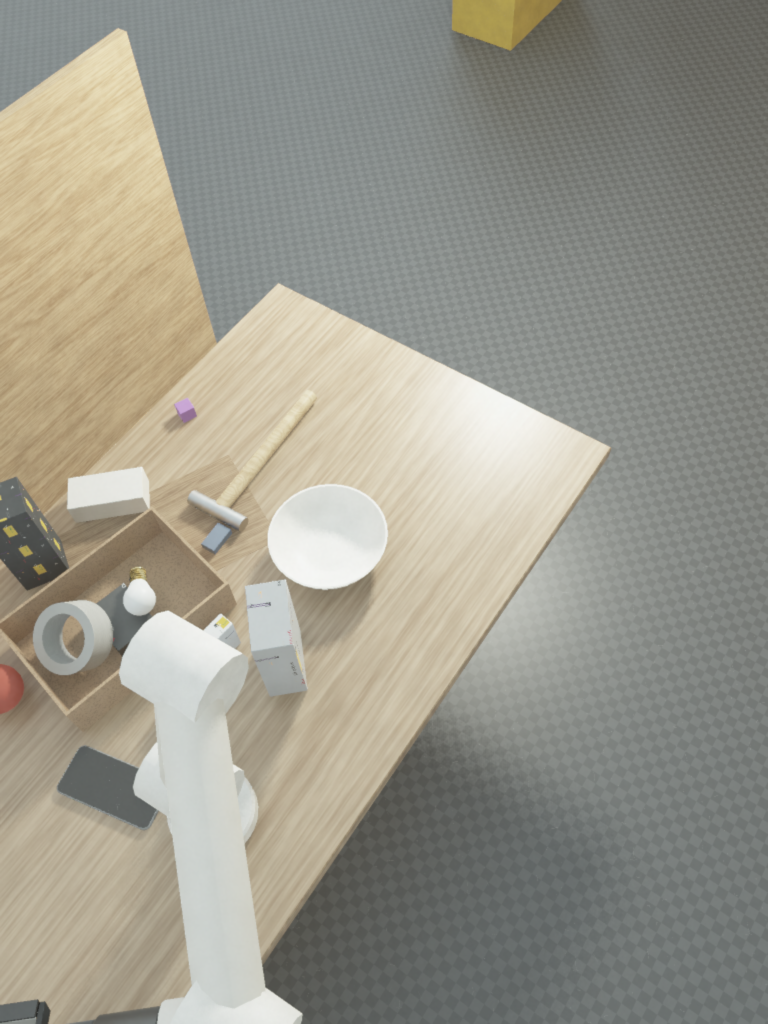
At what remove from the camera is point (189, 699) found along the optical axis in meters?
0.938

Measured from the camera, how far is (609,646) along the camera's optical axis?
206.4 centimetres

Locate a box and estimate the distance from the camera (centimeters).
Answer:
(275, 638), 123.8 centimeters

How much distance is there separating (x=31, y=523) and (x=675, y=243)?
7.001ft

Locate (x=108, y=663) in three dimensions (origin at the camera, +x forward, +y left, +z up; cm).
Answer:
(141.6, 43.1, -23.7)

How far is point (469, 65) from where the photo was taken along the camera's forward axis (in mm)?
3244

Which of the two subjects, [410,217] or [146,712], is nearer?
[146,712]

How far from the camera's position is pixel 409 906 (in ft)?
5.887

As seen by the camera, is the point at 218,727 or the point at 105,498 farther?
the point at 105,498

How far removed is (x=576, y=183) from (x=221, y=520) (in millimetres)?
1943

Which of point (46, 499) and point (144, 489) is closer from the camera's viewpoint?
point (144, 489)

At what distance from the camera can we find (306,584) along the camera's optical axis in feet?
4.647

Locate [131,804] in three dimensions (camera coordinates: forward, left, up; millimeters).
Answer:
(1295, 361, -419)

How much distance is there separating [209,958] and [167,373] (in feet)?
4.857

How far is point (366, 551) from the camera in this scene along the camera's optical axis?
149.3 cm

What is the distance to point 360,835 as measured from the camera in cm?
186.9

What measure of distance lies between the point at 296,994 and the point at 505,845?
49.4cm

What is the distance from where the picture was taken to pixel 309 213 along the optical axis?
9.410ft
